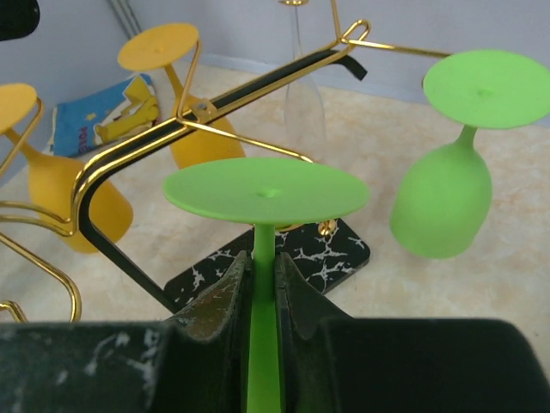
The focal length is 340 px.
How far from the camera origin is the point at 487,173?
0.890 feet

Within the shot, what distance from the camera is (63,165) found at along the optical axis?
0.323 meters

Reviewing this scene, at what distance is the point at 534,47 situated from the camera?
0.483 m

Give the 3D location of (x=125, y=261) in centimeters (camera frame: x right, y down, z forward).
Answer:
(-13.4, 4.7, 29.9)

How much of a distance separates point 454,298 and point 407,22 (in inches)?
17.22

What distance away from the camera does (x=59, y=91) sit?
798mm

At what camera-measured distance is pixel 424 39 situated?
0.551 meters

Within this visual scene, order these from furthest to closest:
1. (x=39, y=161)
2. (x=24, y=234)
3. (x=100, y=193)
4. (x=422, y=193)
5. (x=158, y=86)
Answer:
(x=158, y=86) > (x=24, y=234) > (x=100, y=193) > (x=39, y=161) > (x=422, y=193)

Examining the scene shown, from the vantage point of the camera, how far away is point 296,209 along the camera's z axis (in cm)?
10.7

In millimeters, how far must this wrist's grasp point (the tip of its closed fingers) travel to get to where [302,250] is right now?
313

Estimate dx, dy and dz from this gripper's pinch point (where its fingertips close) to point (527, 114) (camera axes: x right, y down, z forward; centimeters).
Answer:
(15.5, -7.7, 5.0)

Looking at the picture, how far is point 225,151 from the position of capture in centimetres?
37.5

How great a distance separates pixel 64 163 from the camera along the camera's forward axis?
12.78 inches

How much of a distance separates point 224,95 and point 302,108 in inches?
8.16

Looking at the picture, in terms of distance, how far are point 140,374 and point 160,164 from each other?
653 mm

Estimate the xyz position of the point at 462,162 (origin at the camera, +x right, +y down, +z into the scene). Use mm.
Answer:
(147, -37, 261)

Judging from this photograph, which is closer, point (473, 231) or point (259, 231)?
point (259, 231)

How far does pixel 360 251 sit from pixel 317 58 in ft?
0.853

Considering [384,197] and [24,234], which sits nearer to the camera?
[384,197]

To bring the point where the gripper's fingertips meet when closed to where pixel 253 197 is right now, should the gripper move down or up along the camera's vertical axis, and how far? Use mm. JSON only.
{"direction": "up", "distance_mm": 24}

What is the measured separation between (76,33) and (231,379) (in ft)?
3.172

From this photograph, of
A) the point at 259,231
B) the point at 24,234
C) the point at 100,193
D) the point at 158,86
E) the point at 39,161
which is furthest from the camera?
the point at 158,86

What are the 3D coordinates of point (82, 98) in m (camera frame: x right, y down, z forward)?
(-0.467, -0.269, 0.810)

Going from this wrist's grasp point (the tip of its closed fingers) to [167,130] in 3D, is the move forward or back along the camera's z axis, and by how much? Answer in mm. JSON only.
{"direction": "forward", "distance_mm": 98}

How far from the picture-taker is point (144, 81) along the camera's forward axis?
78.9 cm

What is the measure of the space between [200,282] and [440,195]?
1.053 ft

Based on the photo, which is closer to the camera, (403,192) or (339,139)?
(403,192)
